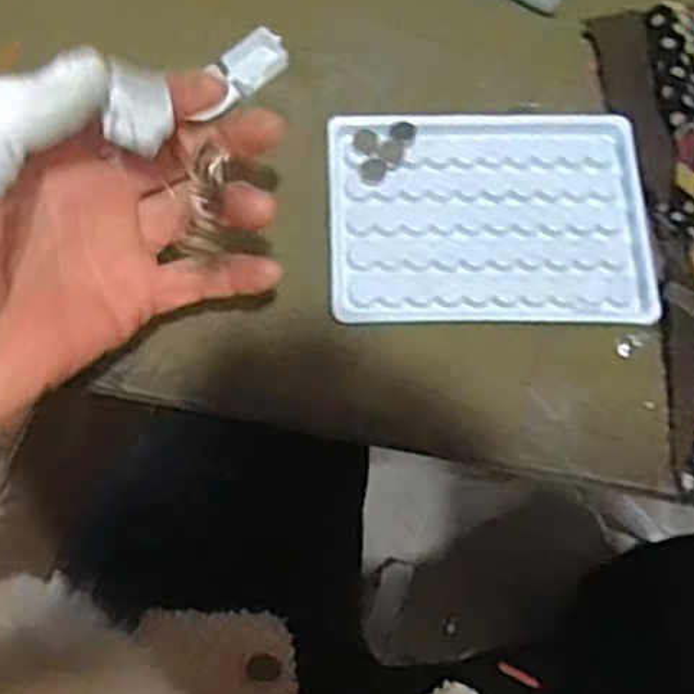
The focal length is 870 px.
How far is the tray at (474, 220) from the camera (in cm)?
36.4
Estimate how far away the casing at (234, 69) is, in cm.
39.0
